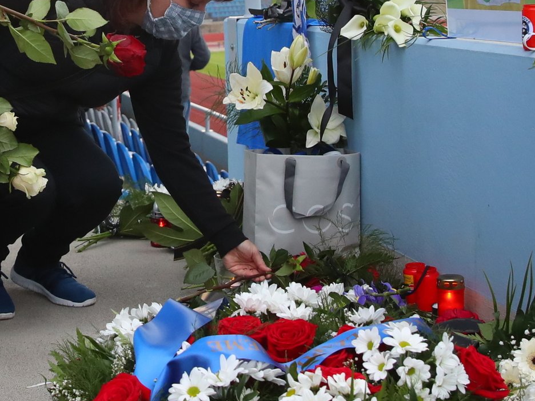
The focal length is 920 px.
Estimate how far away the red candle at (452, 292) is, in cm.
270.4
